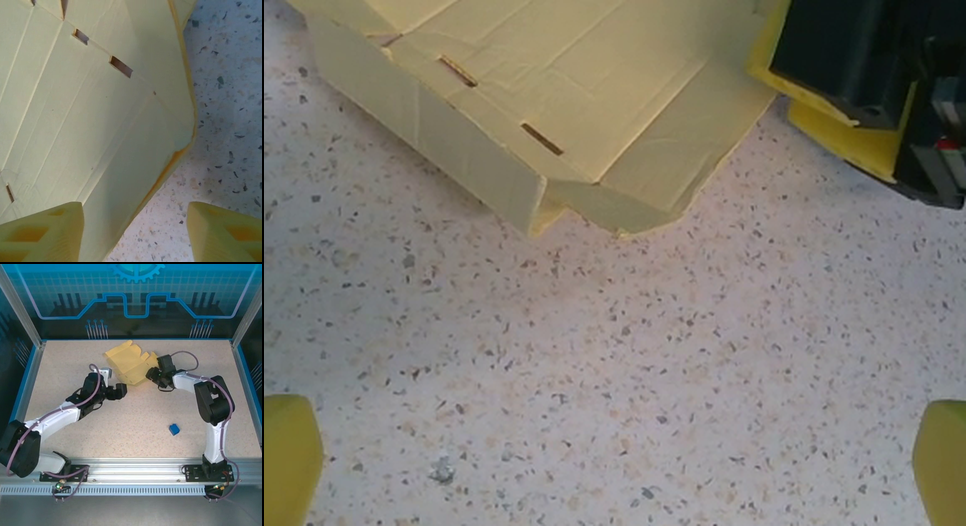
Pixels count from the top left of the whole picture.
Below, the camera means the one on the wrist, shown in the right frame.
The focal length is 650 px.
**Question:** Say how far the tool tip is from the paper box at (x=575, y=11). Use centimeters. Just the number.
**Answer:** 24.8

